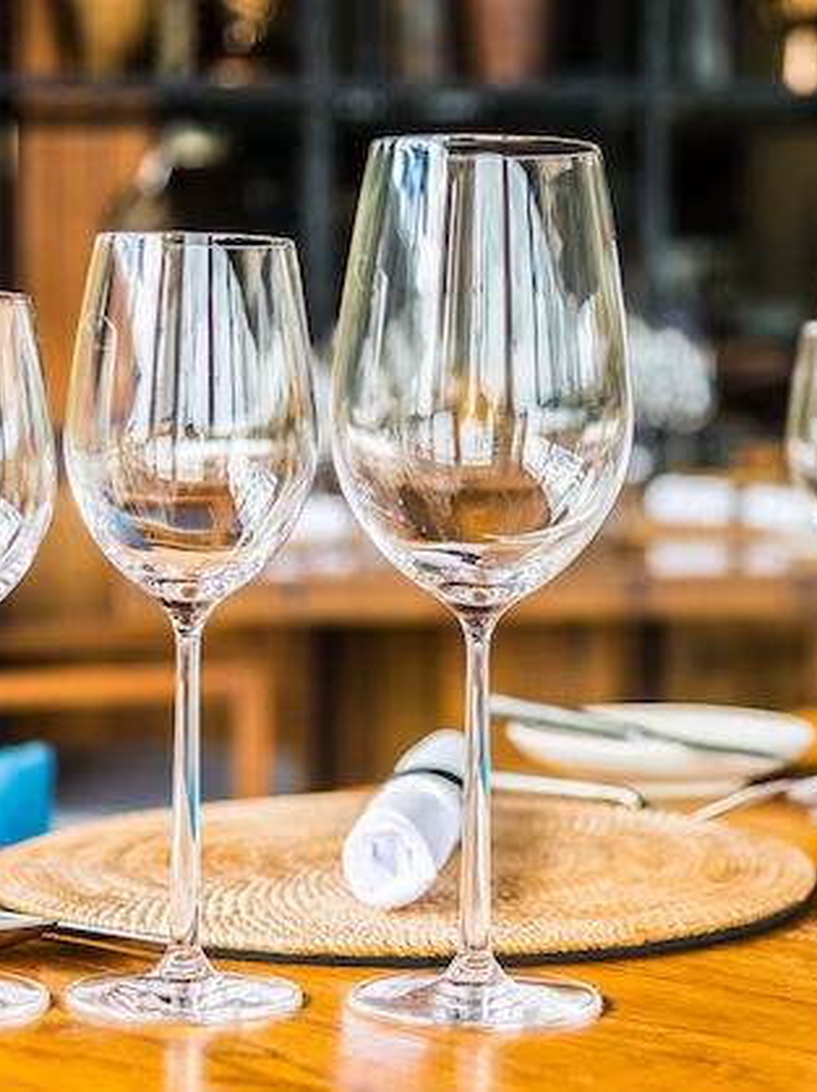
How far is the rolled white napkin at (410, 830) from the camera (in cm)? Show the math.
Edge pixels: (463, 735), (360, 902)
Physical size across the view: about 6.1 cm
Size in the image = sqrt((463 - 360)^2 + (902 - 735)^2) = 196 px
Focal length: about 4130 px
Distance from the camera = focal length * physical size / size in the image = 4130 * 6.1 / 196 = 128.5 cm
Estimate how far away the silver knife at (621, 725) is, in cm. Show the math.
Edge pixels: (489, 704), (786, 763)
Physical size across the view: about 11.7 cm
Size in the image = sqrt((786 - 489)^2 + (763 - 704)^2) = 303 px
Distance from the camera = focal length * physical size / size in the image = 4130 * 11.7 / 303 = 159.5 cm
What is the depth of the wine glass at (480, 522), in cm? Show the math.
Edge pixels: (480, 134), (480, 1028)
Physical size across the view: about 24.2 cm
Size in the image = 1028 - 134 = 894 px
Distance from the camera = focal length * physical size / size in the image = 4130 * 24.2 / 894 = 111.8 cm
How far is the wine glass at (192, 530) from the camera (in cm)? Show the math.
Edge pixels: (192, 231), (192, 1023)
Physical size across the view: about 21.8 cm
Size in the image = 1023 - 231 = 792 px
Distance from the camera = focal length * physical size / size in the image = 4130 * 21.8 / 792 = 113.7 cm
